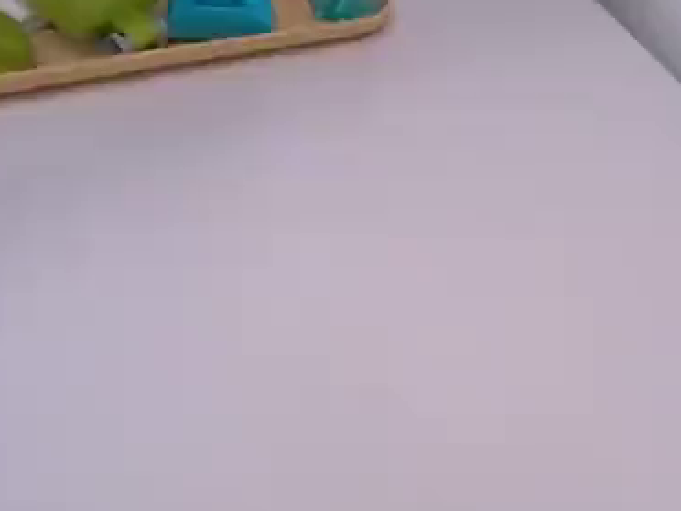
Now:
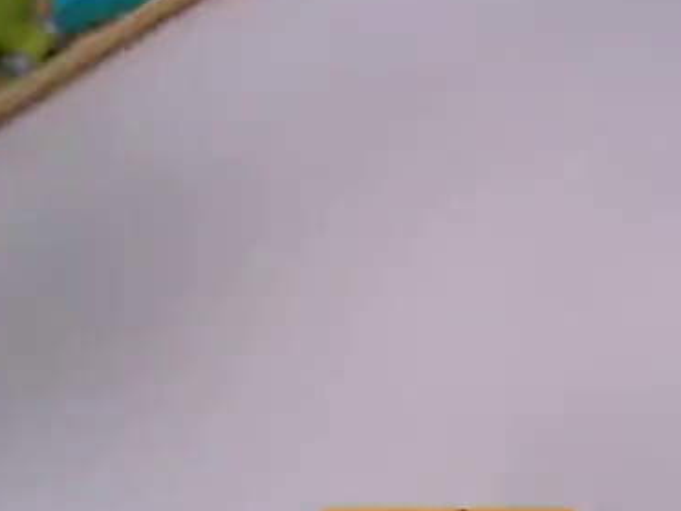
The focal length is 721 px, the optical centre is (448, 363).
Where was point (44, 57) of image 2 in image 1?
[146, 47]
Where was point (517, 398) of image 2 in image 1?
[513, 422]
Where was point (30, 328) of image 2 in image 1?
[58, 254]
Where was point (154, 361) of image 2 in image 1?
[177, 312]
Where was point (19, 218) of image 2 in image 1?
[76, 163]
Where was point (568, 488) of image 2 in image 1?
[548, 508]
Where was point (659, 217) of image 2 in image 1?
[653, 311]
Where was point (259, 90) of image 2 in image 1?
[328, 128]
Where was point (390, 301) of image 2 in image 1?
[413, 317]
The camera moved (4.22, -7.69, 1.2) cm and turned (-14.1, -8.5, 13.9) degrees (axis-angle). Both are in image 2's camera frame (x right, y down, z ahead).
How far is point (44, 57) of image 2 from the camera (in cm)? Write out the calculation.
Match in image 1: (146, 47)
Lens distortion: small
With the camera's turn undone = (146, 47) rotated by (14.1, 8.5, -13.9) degrees = (141, -84)
Shift in y = -84 - 57 = -141 px
Pixels from centre = -84 - 363 = -447 px
Depth = (focal length · move down - pixels from centre · move ahead) / shift = (721 · (-7.69) - (-447) · 1.2) / (-141) = (-5544.49 - (-536.4)) / (-141) = -5008.09 / (-141) = 35.5 cm
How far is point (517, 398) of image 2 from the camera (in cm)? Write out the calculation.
Match in image 1: (513, 422)
Lens distortion: small
With the camera's turn undone = (513, 422) rotated by (14.1, 8.5, -13.9) degrees = (615, 212)
Shift in y = 212 - 398 = -186 px
Pixels from centre = 212 - 363 = -151 px
Depth = (focal length · move down - pixels from centre · move ahead) / shift = (721 · (-7.69) - (-151) · 1.2) / (-186) = (-5544.49 - (-181.2)) / (-186) = -5363.29 / (-186) = 28.8 cm
